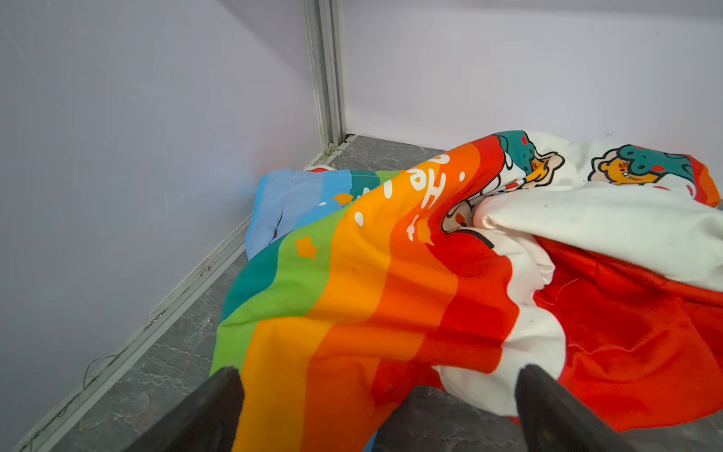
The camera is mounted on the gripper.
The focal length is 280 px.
point (298, 283) depth from viewpoint = 174 mm.
point (528, 379) or point (102, 32) farther away = Point (102, 32).
Distance (point (102, 32), point (453, 203)) = 289 mm.
measured distance point (553, 208) to point (298, 283) = 171 mm.
point (258, 398)–point (433, 286) distance = 101 mm.
camera range to point (453, 203) = 249 mm.
point (258, 398) vs point (553, 208) farther = Point (553, 208).
